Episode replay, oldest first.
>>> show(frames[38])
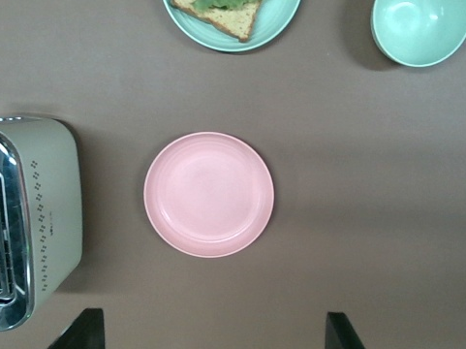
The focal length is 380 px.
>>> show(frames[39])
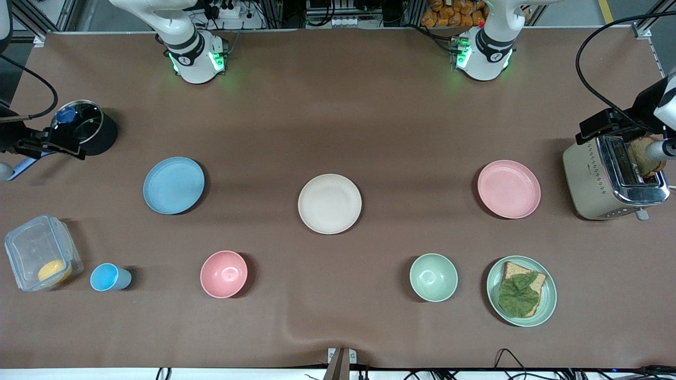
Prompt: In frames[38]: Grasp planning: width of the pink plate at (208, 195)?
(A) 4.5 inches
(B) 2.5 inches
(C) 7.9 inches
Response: C

